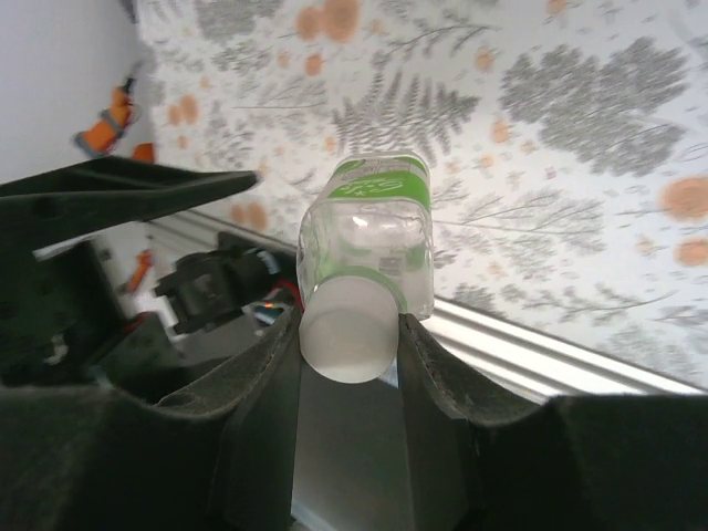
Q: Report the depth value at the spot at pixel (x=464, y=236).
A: Around 40.6 cm.
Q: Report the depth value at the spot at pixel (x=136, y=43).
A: Around 68.0 cm.
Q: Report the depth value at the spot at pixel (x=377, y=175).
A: Around 18.9 cm.
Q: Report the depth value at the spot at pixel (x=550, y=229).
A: Around 35.7 cm.
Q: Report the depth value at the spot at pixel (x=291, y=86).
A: Around 47.6 cm.
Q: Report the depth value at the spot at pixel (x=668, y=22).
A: Around 27.5 cm.
